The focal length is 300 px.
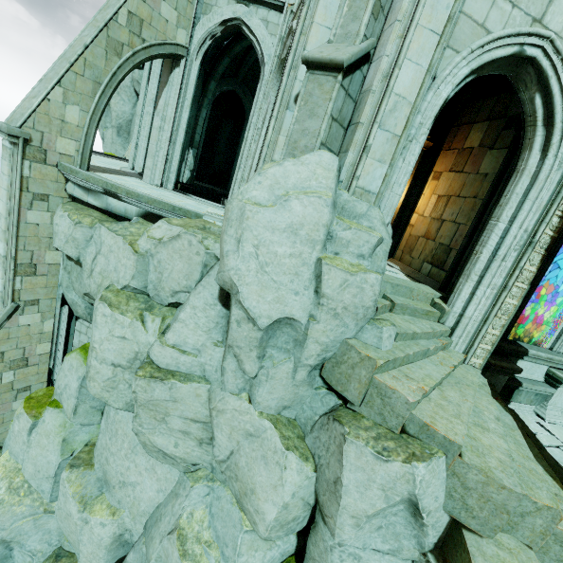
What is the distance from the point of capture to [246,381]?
17.3 feet

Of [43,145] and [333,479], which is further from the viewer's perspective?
[43,145]

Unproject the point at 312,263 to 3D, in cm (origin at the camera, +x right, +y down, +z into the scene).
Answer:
(48, -28, 468)

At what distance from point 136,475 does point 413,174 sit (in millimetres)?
12309

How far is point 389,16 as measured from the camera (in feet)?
16.1

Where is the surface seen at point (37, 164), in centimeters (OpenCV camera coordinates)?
(-648, -311, 819)

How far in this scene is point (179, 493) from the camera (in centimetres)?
660

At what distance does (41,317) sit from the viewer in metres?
9.86

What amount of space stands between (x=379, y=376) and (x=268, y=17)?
36.2 ft

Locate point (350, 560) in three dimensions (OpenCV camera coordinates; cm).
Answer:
(106, 431, 464)

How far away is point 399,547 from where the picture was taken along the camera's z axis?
4.43m

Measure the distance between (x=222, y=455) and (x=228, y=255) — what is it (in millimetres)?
4020

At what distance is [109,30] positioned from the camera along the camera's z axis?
27.0 feet

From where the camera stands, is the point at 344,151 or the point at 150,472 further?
the point at 150,472

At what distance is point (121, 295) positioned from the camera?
275 inches

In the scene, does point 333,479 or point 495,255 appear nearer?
point 333,479

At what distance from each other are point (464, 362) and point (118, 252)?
27.6 feet

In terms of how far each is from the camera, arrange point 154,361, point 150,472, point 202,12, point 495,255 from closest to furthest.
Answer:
point 154,361 < point 495,255 < point 150,472 < point 202,12

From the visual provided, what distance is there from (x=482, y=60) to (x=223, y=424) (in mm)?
7729

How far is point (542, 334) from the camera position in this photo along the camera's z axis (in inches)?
377

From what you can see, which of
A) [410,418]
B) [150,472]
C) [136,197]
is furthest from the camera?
[136,197]

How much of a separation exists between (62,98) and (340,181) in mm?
7904

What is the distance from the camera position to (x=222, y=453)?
5.87 m
